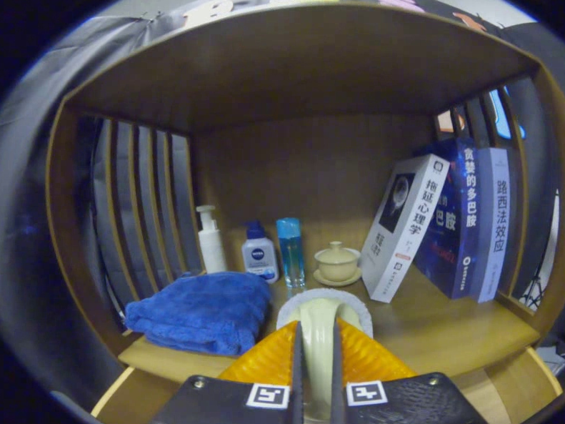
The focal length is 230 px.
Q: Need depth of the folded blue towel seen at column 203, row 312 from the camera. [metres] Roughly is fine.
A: 0.24 metres
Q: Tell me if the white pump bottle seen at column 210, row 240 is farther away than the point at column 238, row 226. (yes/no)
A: no
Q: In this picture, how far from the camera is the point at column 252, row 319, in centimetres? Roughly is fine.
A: 24 centimetres
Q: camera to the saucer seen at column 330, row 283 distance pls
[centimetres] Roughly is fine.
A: 38 centimetres
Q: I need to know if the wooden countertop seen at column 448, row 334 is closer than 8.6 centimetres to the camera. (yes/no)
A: no
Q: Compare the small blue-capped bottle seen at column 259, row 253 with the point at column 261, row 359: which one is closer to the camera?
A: the point at column 261, row 359
